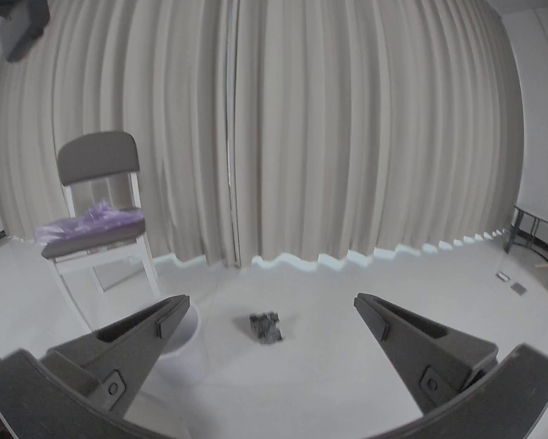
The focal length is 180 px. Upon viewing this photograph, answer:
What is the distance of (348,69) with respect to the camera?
725 millimetres

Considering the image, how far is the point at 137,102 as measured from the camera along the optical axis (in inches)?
29.16

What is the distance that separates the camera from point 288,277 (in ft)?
3.29

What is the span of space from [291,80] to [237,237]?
890 mm

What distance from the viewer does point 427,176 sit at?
3.196 feet

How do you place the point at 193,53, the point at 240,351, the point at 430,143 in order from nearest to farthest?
1. the point at 240,351
2. the point at 193,53
3. the point at 430,143

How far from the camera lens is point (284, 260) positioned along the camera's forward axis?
116.6 centimetres

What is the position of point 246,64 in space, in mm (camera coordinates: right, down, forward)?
(-131, -757, 703)

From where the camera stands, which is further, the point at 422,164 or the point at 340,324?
the point at 422,164

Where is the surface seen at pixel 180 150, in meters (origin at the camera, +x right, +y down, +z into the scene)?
(-0.511, -0.374, 0.879)

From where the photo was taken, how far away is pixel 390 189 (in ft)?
3.27

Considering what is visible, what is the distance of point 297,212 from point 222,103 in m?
0.71

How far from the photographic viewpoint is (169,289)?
856 millimetres

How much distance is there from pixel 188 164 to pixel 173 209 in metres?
0.27

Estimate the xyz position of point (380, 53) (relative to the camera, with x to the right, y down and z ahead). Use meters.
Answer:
(0.610, -0.910, 0.681)

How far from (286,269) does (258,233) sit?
0.28m

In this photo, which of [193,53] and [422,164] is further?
[422,164]

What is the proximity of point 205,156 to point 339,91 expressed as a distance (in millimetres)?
795

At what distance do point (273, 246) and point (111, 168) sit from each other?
944 millimetres

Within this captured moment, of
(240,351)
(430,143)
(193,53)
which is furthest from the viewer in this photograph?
(430,143)

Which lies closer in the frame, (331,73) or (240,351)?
(240,351)

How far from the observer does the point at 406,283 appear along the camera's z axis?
0.87 meters

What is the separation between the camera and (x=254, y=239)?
3.480ft
